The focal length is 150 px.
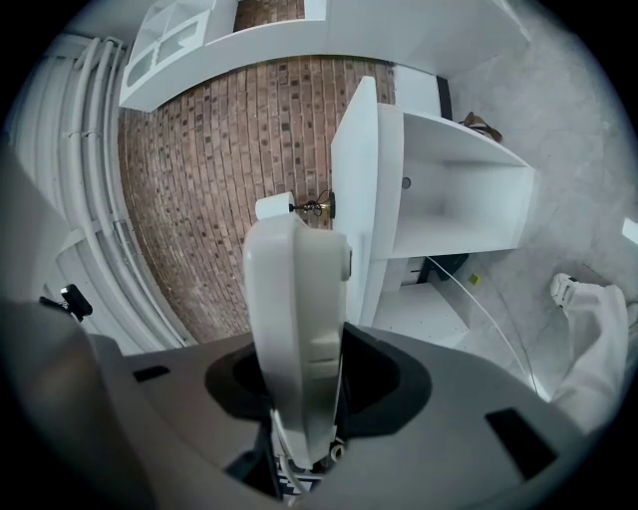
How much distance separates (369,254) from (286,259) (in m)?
0.24

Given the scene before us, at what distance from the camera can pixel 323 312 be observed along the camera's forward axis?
6.3cm

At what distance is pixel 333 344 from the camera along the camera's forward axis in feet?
0.21

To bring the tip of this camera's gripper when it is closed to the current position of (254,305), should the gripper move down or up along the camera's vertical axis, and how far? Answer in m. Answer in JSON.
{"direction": "up", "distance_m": 0.032}

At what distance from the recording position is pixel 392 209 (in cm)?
27.8

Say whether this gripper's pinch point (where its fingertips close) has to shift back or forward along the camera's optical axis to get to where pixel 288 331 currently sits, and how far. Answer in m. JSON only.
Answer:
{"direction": "back", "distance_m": 0.050}

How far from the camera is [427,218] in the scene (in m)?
0.62

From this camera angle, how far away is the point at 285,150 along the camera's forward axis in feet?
2.24

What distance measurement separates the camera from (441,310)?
0.73m

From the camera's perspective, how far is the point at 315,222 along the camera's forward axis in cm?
85.6

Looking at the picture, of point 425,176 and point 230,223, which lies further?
point 230,223

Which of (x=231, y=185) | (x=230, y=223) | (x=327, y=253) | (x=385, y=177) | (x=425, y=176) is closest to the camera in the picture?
(x=327, y=253)

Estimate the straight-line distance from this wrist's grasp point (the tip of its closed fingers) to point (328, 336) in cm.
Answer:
4.7

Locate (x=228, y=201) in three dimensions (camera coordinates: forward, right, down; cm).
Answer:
(79.0, -53.1, -30.5)

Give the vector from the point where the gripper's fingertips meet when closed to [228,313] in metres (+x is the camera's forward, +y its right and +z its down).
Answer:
(1.094, -0.810, 0.493)

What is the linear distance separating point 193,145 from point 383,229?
3.620 feet

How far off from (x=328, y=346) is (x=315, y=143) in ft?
2.81

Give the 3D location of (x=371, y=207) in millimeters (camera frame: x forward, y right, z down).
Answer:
(242, 89, -77)

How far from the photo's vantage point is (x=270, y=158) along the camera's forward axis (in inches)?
27.51

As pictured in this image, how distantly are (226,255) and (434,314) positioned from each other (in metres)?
1.36

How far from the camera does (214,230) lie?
0.86 metres

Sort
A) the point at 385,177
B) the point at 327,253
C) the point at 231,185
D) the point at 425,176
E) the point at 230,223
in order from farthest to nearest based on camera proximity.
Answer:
the point at 230,223, the point at 231,185, the point at 425,176, the point at 385,177, the point at 327,253

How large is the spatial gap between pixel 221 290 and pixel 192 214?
0.62 metres

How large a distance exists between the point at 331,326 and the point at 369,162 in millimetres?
257

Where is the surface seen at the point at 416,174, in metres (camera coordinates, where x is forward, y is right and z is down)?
(0.626, 0.486, -0.392)

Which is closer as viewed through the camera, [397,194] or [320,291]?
[320,291]

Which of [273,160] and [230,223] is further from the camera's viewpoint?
[230,223]
